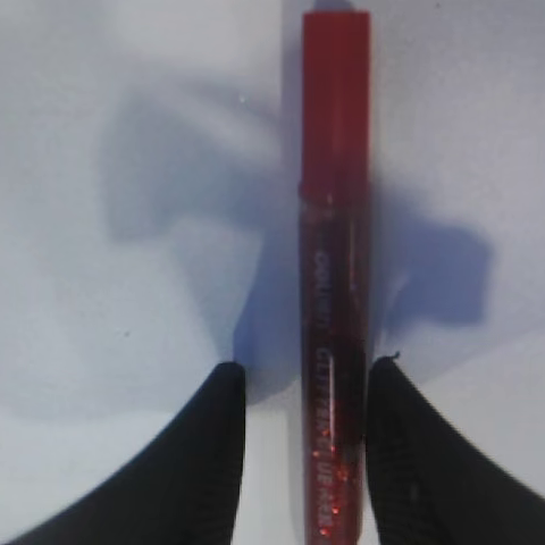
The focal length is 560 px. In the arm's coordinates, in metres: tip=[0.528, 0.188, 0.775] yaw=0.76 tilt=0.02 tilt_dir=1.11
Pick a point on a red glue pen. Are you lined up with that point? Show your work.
Red glue pen: at (333, 227)
Spot straight below the gripper: (306, 401)
Error right in the image ≈ 0.004 m
Error up in the image ≈ 0.040 m
Image right, in the arm's axes = (cos(yaw), sin(yaw)) = (cos(0.76), sin(0.76)) = (0.725, 0.689)
Image up, in the arm's axes = (-sin(yaw), cos(yaw)) = (-0.689, 0.725)
Move = error right · image right + error up · image up = 0.004 · (0.725, 0.689) + 0.040 · (-0.689, 0.725) = (-0.025, 0.032) m
Goal = tip + move = (0.528, 0.188) + (-0.025, 0.032) = (0.503, 0.220) m
Distance to move = √((-0.025)² + 0.032²) = 0.041 m
Lined up (within 0.02 m)? 0.041 ≥ 0.02, so no
